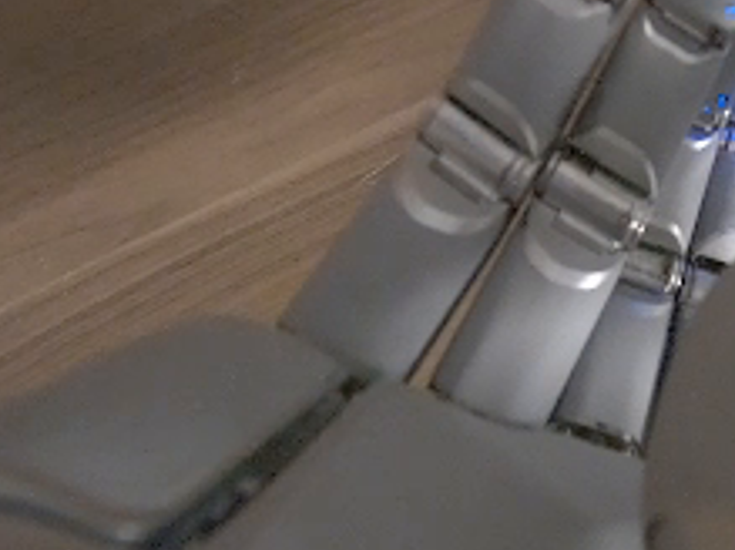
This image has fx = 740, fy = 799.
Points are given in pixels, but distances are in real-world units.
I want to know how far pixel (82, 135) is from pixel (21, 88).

I'd say 0.022 m.

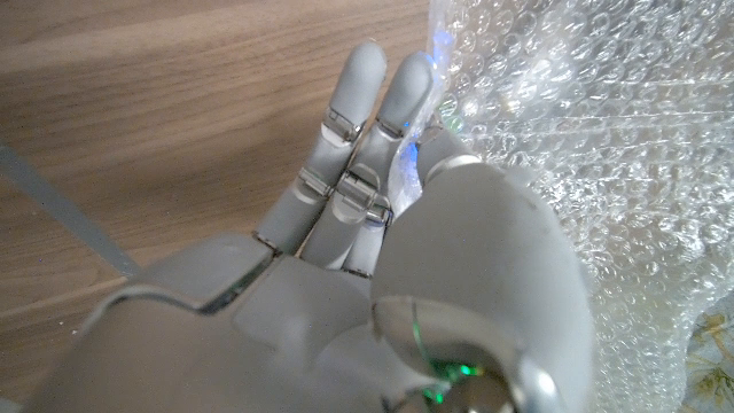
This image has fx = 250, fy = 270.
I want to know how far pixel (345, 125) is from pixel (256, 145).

I'd say 0.147 m.

